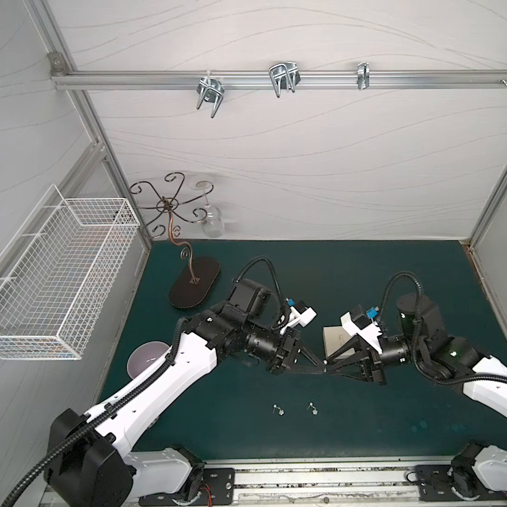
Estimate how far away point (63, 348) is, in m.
0.571
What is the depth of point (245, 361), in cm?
61.2
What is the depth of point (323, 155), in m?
1.019
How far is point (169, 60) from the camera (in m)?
0.819
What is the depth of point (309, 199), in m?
1.152
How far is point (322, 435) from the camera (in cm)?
83.3
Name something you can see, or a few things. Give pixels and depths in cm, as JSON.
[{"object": "aluminium crossbar rail", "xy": [59, 79], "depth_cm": 78.3}, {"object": "clear glass cup", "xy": [212, 222], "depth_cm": 104.1}, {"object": "white wire basket", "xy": [41, 298], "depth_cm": 69.2}, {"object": "black metal jewelry stand", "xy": [186, 294], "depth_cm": 107.3}]
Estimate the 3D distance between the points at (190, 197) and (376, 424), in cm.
74.3
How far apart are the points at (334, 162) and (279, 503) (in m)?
0.894
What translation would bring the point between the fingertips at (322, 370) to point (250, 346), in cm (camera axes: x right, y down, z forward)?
-13.5, -5.1, -2.8
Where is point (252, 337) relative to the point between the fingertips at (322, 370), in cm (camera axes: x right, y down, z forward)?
-13.1, -6.8, -3.0
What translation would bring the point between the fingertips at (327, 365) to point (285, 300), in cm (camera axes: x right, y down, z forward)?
-8.5, -12.6, 3.4
